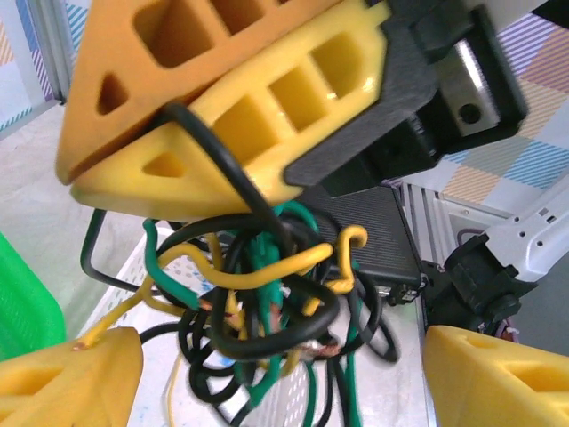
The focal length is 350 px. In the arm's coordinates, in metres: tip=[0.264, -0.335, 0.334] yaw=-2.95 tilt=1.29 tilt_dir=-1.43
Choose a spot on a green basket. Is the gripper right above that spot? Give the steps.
Green basket: pixel (32, 325)
Where the gripper would land: (282, 346)
Gap right in the image ≈ -0.185 m
Gap up in the image ≈ 0.122 m
Image right, in the arm's axes = (cos(yaw), sin(yaw)) = (cos(-2.95), sin(-2.95)) = (-0.982, -0.190)
Image up, in the arm's axes = (-sin(yaw), cos(yaw)) = (0.190, -0.982)
Move = gap right × image right + gap up × image up = -0.185 × (-0.982, -0.190) + 0.122 × (0.190, -0.982) = (0.205, -0.085) m
New position = tip + move = (0.264, -0.335) + (0.205, -0.085) = (0.469, -0.420) m
Distance to move = √(0.205² + (-0.085)²) = 0.222 m
Lined up (within 0.02 m)? 0.222 ≥ 0.02, so no
